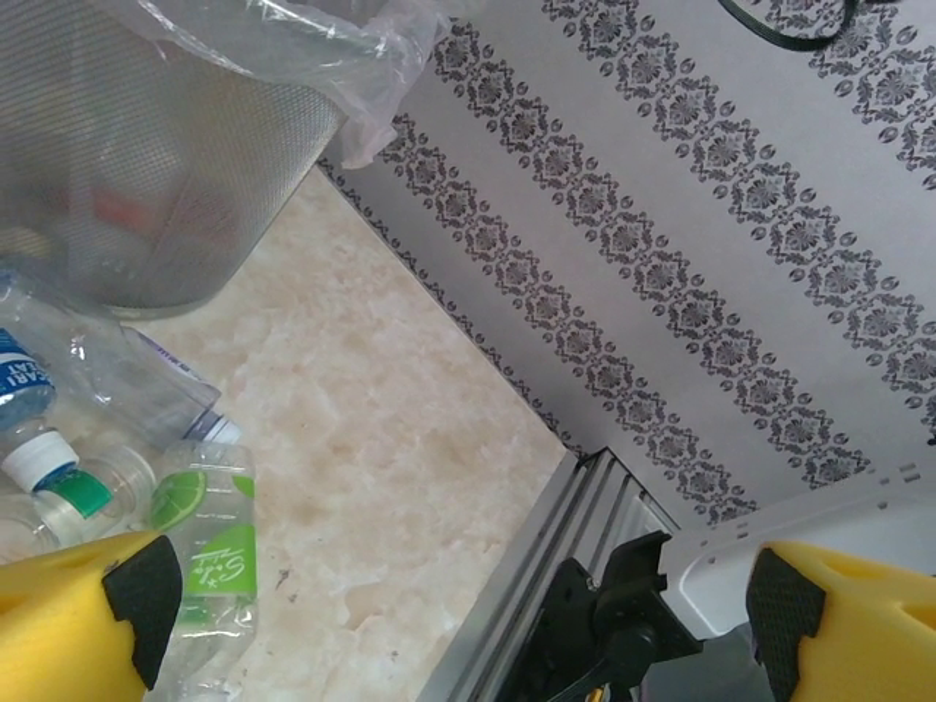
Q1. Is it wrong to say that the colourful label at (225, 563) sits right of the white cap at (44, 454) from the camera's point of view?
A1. No.

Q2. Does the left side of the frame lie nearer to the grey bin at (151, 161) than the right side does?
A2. Yes.

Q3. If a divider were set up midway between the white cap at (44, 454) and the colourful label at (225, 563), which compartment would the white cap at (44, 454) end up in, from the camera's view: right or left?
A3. Left.

